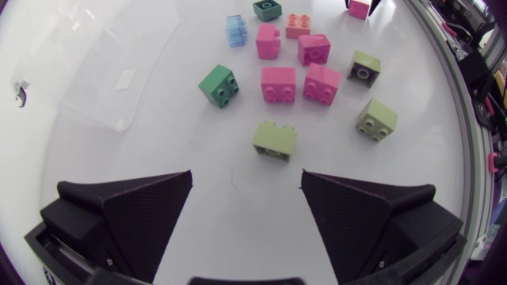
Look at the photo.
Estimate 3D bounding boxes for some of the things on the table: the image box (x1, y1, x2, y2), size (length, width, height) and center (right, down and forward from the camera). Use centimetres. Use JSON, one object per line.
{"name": "light green toy block", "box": [356, 98, 398, 142], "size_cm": [3.6, 2.7, 3.2], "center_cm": [11.2, -1.5, 14.0]}
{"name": "light green toy block", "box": [253, 121, 296, 162], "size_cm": [3.0, 2.3, 3.2], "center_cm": [1.9, 0.2, 15.0]}
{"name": "light green toy block", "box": [348, 51, 381, 88], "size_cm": [3.3, 2.0, 3.2], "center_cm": [12.0, -7.6, 15.8]}
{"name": "light green toy block", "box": [199, 64, 239, 108], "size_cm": [3.3, 2.4, 3.1], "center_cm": [-3.3, -5.4, 17.5]}

